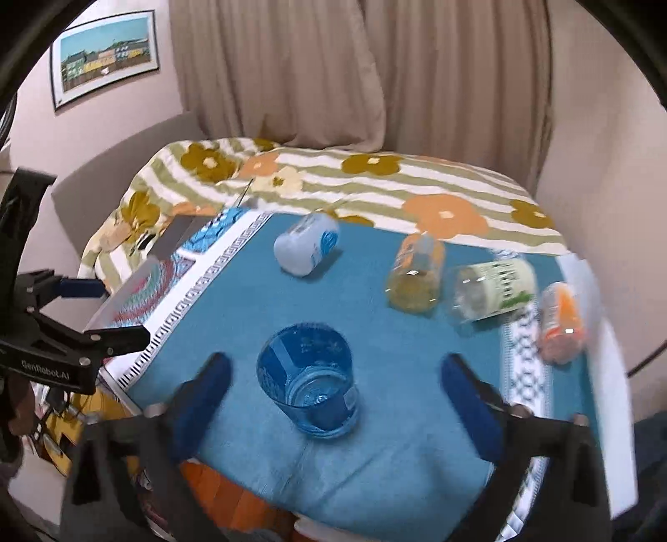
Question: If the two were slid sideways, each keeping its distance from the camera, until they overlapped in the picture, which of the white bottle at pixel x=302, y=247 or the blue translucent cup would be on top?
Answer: the blue translucent cup

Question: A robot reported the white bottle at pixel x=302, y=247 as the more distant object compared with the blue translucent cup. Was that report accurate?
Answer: yes

